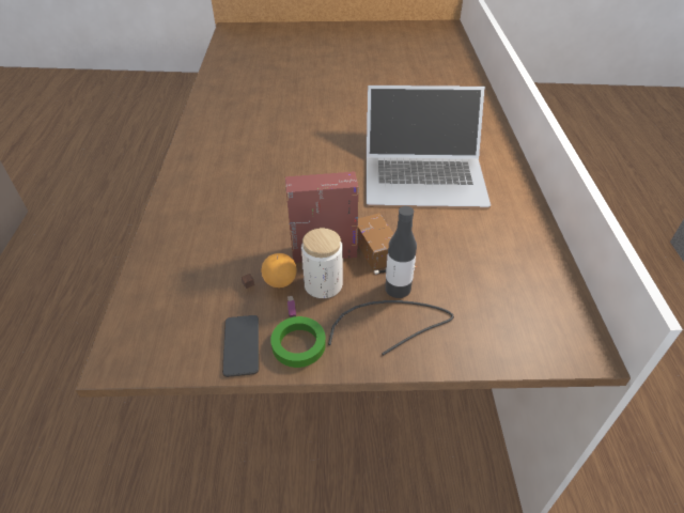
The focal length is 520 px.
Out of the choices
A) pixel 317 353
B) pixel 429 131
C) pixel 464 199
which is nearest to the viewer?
pixel 317 353

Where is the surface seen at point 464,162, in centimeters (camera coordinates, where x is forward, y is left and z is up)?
(153.5, -35.9, 27.4)

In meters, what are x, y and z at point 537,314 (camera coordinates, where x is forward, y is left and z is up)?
(1.146, -0.427, -0.128)

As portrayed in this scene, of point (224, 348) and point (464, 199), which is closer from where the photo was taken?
point (224, 348)

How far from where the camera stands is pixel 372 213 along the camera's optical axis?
139.4 centimetres

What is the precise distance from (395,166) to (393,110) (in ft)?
0.529

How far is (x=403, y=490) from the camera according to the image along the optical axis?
5.593 ft

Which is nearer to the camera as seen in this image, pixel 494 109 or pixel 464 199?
pixel 464 199

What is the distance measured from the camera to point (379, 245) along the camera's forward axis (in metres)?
1.219

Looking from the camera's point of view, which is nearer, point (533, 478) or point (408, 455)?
point (533, 478)

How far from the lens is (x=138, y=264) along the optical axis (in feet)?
4.136

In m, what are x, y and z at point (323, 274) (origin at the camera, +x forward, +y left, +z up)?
(1.119, 0.040, -0.038)

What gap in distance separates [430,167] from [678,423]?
51.91 inches

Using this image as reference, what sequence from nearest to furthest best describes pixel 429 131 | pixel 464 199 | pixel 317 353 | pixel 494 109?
pixel 317 353 < pixel 464 199 < pixel 429 131 < pixel 494 109

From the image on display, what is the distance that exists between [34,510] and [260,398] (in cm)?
78.2

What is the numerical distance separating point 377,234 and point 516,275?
0.340 meters

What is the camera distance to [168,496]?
1.694 meters

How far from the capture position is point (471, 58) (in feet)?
6.785

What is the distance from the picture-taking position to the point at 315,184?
1.131 meters

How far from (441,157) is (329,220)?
538 mm

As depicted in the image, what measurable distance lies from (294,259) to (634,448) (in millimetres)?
1409

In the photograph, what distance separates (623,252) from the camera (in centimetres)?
105.0

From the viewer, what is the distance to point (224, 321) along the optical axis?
1.137 meters
